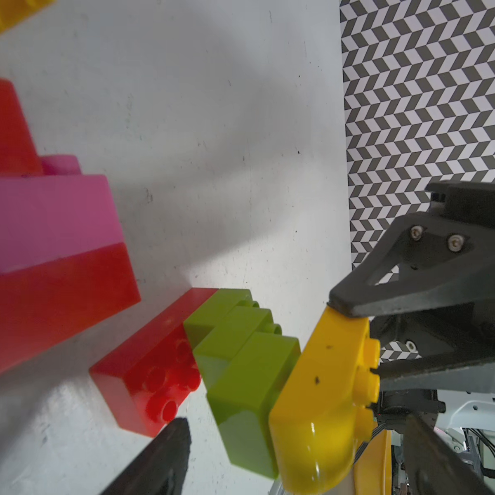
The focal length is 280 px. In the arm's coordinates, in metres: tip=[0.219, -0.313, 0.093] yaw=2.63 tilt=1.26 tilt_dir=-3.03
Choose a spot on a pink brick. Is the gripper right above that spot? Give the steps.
Pink brick: at (7, 224)
Spot straight below the gripper: (284, 423)
Error right in the picture ≈ -0.061 m
Error up in the picture ≈ 0.055 m
Picture right, in the arm's axes = (cos(yaw), sin(yaw)) = (cos(2.63), sin(2.63)) = (-0.872, 0.490)
Picture up, in the arm's axes = (-sin(yaw), cos(yaw)) = (-0.490, -0.872)
Move = error right · picture right + error up · picture up = -0.061 · (-0.872, 0.490) + 0.055 · (-0.490, -0.872) = (0.026, -0.078) m
Goal = tip + move = (0.219, -0.313) + (0.026, -0.078) = (0.245, -0.391) m
Distance to move = √(0.026² + (-0.078)²) = 0.082 m
Lined up (within 0.02 m)? 0.082 ≥ 0.02, so no
